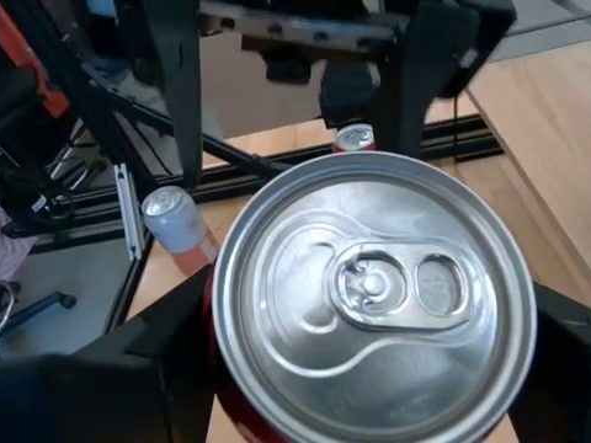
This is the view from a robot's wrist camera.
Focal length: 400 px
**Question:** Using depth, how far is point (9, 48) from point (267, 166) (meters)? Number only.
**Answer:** 2.475

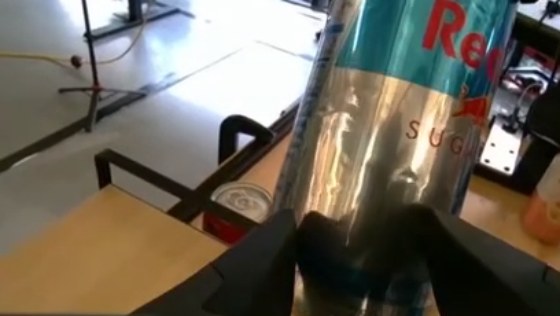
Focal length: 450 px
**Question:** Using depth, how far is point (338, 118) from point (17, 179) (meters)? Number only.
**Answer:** 1.951

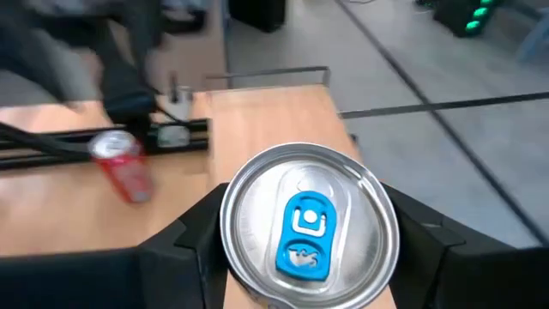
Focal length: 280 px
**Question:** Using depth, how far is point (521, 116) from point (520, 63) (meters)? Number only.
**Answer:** 0.791

